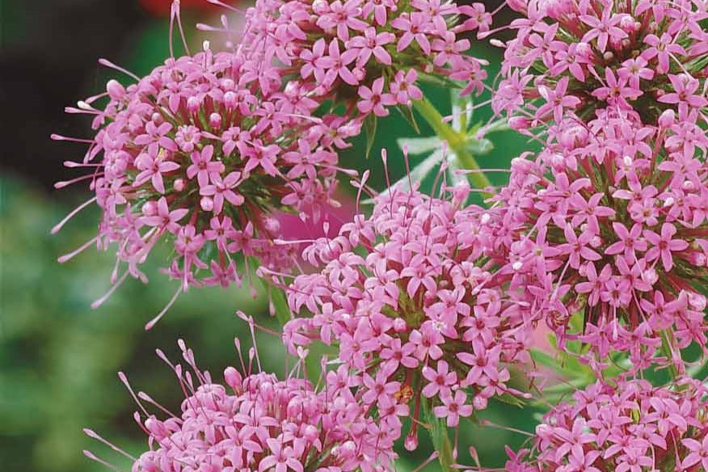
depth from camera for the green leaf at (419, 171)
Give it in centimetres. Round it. 35 centimetres
